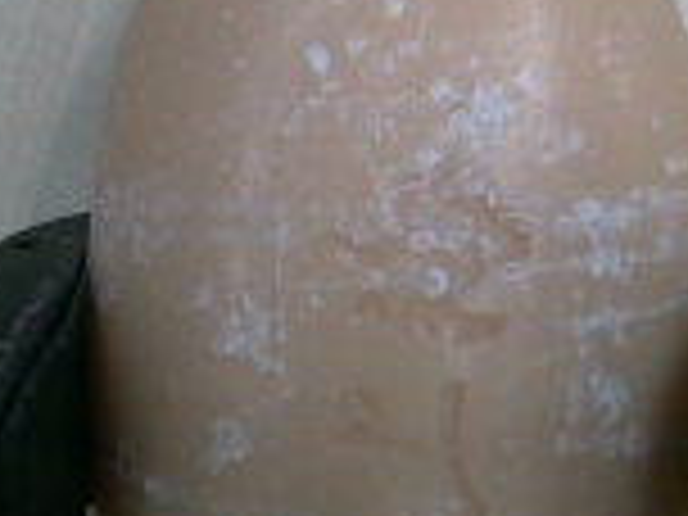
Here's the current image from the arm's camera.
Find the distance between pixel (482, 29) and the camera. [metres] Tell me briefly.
The z-distance from the camera to pixel (482, 29) is 0.075 metres.
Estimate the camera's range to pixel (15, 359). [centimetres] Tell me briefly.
From the viewpoint of this photo, pixel (15, 359) is 7.0 centimetres away.
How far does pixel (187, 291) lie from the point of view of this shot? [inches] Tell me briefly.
Pixel (187, 291) sits 3.0 inches from the camera.
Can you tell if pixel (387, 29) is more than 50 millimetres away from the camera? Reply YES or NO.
YES
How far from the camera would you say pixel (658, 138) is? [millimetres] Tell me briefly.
The depth of pixel (658, 138) is 79 millimetres.
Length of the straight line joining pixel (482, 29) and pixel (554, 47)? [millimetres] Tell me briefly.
A straight line from pixel (482, 29) to pixel (554, 47) would be 6 millimetres long.
